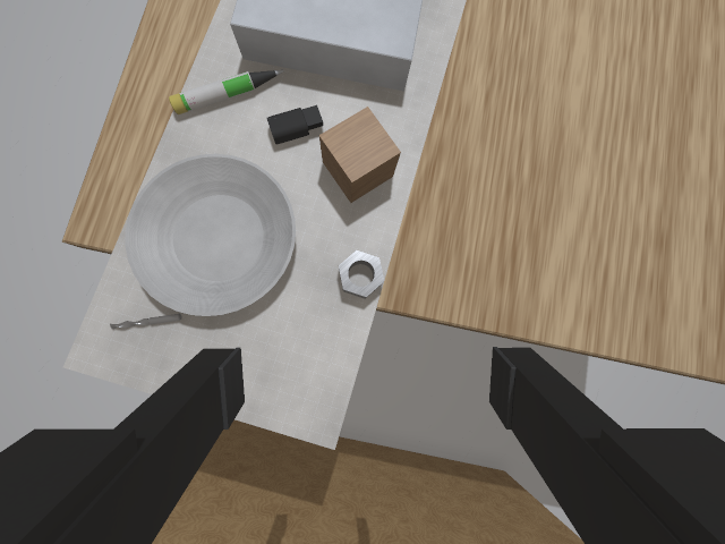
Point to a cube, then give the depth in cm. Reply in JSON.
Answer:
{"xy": [359, 154], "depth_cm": 31.2}

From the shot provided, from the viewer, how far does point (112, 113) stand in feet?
1.183

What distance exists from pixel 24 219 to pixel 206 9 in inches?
47.42

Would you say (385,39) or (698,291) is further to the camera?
(698,291)

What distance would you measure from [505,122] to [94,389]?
1298 mm

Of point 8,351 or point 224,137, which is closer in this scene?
point 224,137

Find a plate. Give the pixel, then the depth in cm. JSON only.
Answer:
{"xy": [210, 235], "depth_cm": 34.2}

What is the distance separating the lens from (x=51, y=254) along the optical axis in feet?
3.739

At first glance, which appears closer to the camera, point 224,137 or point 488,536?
point 224,137

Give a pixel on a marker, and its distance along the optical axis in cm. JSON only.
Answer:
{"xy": [220, 91], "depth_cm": 35.3}

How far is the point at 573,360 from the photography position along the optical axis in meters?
1.169

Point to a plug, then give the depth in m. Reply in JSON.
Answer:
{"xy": [293, 124], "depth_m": 0.349}

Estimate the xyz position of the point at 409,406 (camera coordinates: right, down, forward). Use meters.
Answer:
(0.147, 0.420, 1.121)

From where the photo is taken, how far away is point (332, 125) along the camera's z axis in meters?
0.370

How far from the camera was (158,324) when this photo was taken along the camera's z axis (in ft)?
1.085

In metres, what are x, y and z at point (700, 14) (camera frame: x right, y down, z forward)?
(0.392, -0.298, 0.415)

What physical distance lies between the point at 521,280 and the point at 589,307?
0.072m

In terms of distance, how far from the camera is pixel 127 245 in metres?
0.318

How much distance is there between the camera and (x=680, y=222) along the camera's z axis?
0.373 m

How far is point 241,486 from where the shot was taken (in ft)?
2.184

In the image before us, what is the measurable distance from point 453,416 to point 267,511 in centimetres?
68.8

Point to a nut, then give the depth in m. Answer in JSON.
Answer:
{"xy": [366, 262], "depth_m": 0.333}
